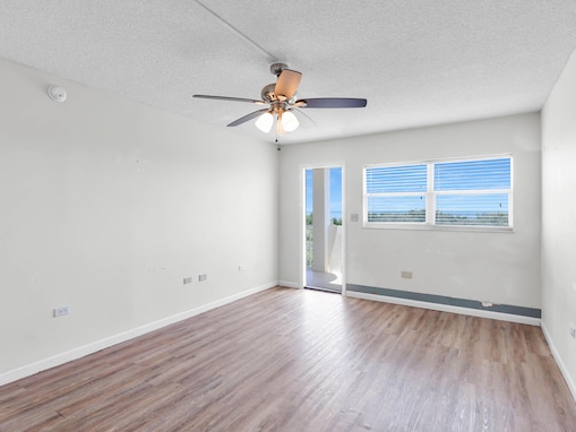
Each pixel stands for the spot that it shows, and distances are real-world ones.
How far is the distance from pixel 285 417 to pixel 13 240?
2.56m

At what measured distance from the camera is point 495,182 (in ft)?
14.7

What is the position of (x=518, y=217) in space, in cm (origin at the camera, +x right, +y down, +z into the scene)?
(287, 2, 425)

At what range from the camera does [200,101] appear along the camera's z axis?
357 cm

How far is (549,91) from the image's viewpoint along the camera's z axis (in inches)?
132

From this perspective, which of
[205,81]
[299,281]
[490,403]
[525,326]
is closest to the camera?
[490,403]

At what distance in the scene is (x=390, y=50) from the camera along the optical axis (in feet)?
8.13

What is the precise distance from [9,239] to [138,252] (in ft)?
3.96

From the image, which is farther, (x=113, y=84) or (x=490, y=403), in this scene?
(x=113, y=84)

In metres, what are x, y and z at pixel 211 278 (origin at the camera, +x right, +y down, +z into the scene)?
(-1.09, 0.88, 4.62)

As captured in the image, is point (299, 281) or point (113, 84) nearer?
point (113, 84)

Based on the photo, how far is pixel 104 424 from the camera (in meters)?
2.15

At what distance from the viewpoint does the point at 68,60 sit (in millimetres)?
2582

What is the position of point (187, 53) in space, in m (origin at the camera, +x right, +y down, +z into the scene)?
(-0.78, -1.25, 2.49)

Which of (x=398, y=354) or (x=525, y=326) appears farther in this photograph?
(x=525, y=326)

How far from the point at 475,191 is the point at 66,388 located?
5.04 metres

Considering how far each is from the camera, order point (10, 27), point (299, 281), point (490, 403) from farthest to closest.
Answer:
point (299, 281) → point (490, 403) → point (10, 27)

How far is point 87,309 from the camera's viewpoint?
10.4 feet

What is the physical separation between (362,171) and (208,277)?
2.87m

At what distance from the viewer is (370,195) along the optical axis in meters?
5.32

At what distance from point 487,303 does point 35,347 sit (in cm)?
504

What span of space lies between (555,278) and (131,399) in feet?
12.6

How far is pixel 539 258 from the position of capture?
4.14 metres
